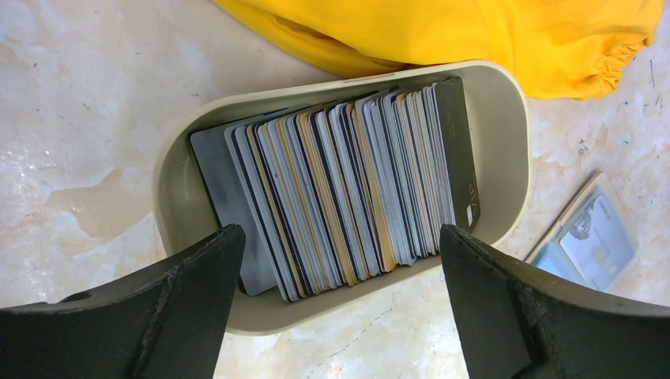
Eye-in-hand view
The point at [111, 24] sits 14.4 cm from the camera.
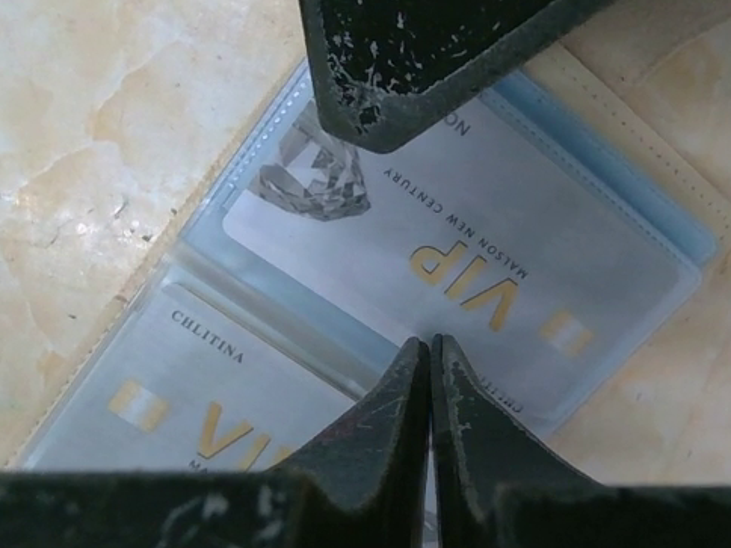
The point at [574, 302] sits 14.2 cm from the camera.
